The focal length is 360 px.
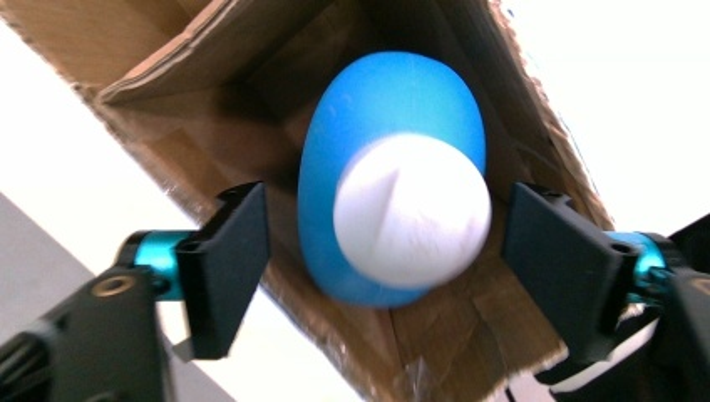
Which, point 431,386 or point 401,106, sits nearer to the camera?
point 401,106

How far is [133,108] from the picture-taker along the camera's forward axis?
0.327 feet

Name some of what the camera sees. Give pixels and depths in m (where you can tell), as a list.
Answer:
- cardboard box (168, 67): 0.090 m
- white cap (412, 211)

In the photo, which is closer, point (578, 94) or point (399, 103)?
point (399, 103)

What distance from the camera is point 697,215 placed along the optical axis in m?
0.293

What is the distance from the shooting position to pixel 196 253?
0.067 m

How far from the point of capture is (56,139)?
0.257 metres

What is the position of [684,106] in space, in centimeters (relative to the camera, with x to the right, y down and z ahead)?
(23.9, -6.9, 26.3)

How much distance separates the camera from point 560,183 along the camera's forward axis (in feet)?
0.311

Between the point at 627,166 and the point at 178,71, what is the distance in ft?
1.024

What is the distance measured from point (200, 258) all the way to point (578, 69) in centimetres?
28.0

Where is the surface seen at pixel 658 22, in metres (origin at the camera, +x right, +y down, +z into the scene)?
(0.205, -0.121, 0.244)

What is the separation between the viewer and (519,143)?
12.4cm

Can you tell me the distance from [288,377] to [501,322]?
0.818ft

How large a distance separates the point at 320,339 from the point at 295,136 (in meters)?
0.165

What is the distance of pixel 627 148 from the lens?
0.891 ft

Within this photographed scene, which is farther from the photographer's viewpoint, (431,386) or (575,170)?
(431,386)

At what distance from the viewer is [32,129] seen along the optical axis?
254mm
